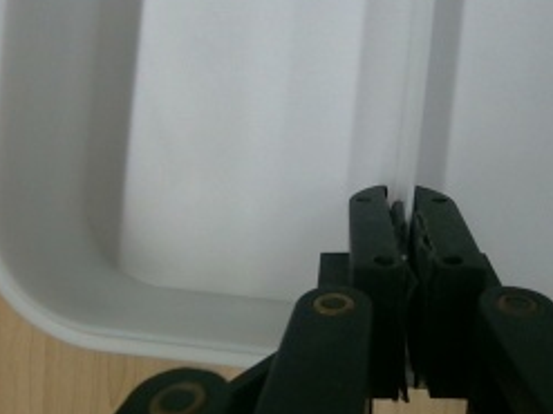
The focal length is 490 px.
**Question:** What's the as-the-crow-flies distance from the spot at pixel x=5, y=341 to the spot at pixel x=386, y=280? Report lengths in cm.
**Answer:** Roughly 31.4 centimetres.

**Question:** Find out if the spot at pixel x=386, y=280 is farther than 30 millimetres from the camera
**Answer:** Yes.

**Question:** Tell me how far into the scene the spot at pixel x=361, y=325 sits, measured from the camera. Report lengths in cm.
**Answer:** Roughly 6.8 centimetres.

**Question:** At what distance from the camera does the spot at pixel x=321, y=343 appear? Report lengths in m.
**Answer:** Roughly 0.065 metres.

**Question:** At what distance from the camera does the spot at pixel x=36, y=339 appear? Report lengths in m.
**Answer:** Roughly 0.316 metres.

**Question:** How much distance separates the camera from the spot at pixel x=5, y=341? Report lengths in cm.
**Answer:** Roughly 32.3 centimetres.

